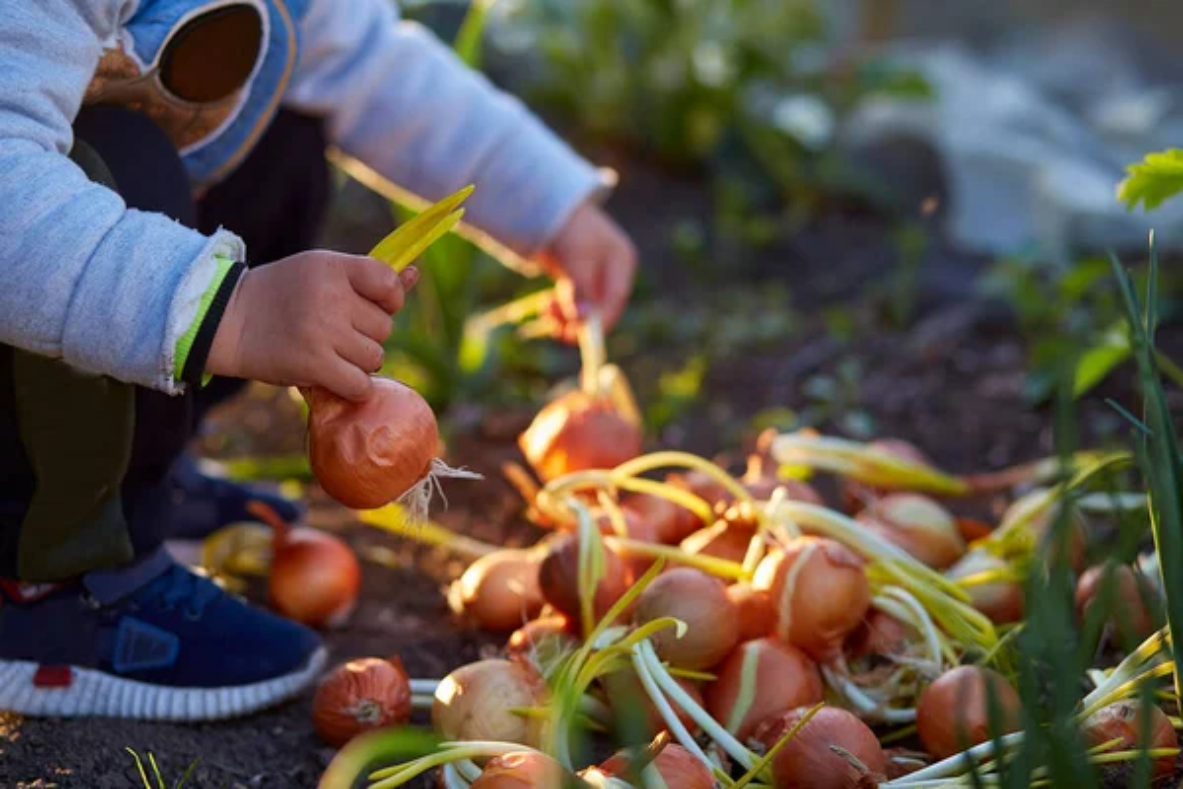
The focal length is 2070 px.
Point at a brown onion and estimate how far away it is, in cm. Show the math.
Pixel: (371, 442)
Opposite edges: (308, 446), (438, 438)
Span in the image = sqrt((438 - 308)^2 + (446 - 438)^2) = 130 px
Actual span ≈ 5.6 cm
Distance = focal length * actual span / span in the image = 2070 * 5.6 / 130 = 89.2 cm
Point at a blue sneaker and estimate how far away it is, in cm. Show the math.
Pixel: (213, 502)
Opposite edges: (170, 500), (302, 509)
Span in the image = sqrt((302 - 170)^2 + (509 - 500)^2) = 132 px
Actual span ≈ 8.0 cm
Distance = focal length * actual span / span in the image = 2070 * 8.0 / 132 = 125.5 cm
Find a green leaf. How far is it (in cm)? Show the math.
Pixel: (1101, 359)
Opposite edges: (1073, 395), (1124, 332)
Span in the image = sqrt((1124 - 1073)^2 + (395 - 332)^2) = 81 px
Actual span ≈ 4.8 cm
Distance = focal length * actual span / span in the image = 2070 * 4.8 / 81 = 122.7 cm
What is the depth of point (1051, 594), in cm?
75.0
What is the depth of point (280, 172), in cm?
120.7
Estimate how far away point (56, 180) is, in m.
0.886
